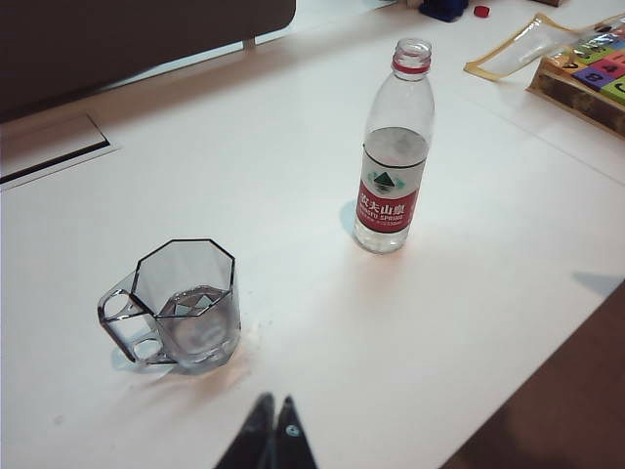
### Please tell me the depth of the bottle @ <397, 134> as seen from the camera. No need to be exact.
Estimated at 0.40 m.

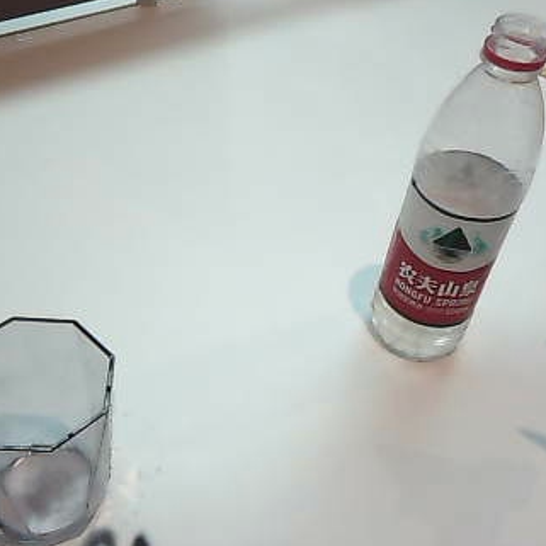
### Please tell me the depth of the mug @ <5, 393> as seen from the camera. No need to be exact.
Estimated at 0.41 m.

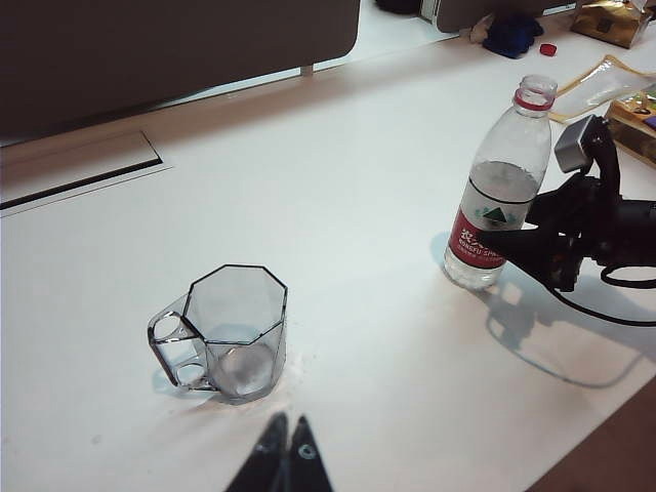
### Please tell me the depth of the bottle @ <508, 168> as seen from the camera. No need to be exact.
Estimated at 0.40 m.

